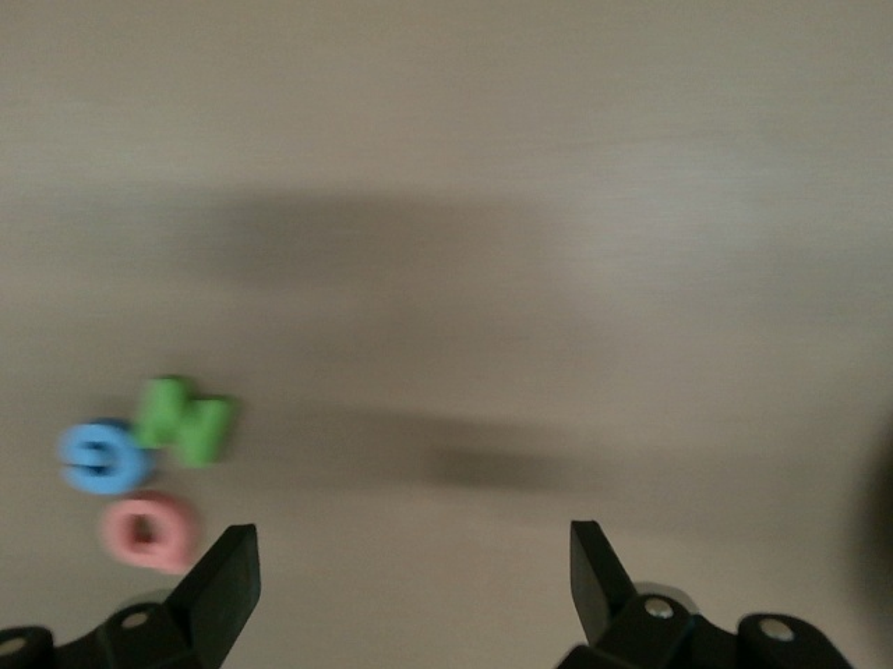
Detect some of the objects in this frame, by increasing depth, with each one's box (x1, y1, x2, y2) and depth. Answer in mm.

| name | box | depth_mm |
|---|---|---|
| green letter N | [134, 376, 236, 467] | 212 |
| blue toy letter | [60, 420, 153, 495] | 220 |
| pink letter Q | [100, 491, 198, 574] | 231 |

